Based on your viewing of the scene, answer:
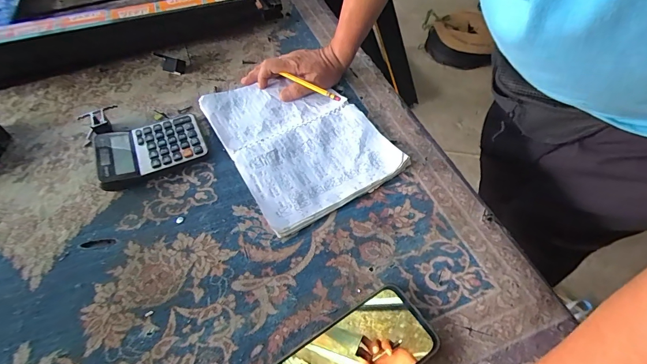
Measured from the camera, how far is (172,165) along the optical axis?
1.577 feet

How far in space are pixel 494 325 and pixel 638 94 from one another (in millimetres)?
238

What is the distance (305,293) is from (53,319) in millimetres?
258

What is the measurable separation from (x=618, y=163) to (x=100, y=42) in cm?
78.9

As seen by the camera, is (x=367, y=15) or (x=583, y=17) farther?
(x=367, y=15)

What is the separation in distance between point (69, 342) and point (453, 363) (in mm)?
375

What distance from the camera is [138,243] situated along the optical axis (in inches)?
16.35

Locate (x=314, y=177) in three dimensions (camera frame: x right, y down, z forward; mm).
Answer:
(-12, -6, 456)

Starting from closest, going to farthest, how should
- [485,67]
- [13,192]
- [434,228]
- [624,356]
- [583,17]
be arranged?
[624,356], [583,17], [434,228], [13,192], [485,67]

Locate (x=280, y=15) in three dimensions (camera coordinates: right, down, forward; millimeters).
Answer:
(-94, -363, 746)

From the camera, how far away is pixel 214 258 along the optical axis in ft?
1.306

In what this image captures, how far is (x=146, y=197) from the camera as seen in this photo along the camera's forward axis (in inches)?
17.85

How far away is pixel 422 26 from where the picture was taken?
2.013m

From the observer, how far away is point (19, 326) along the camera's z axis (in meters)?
0.357

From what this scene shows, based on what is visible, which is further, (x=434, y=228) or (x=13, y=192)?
(x=13, y=192)

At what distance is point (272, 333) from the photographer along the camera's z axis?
34.5 cm

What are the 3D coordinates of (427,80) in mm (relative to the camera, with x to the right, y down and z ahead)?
(571, -554, 1851)

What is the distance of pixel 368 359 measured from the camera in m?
0.316

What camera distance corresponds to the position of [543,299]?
344 millimetres

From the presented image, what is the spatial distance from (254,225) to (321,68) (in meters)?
0.287

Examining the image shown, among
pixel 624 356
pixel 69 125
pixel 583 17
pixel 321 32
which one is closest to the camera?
pixel 624 356

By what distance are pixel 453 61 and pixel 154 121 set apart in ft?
5.703

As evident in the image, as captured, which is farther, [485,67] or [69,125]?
[485,67]
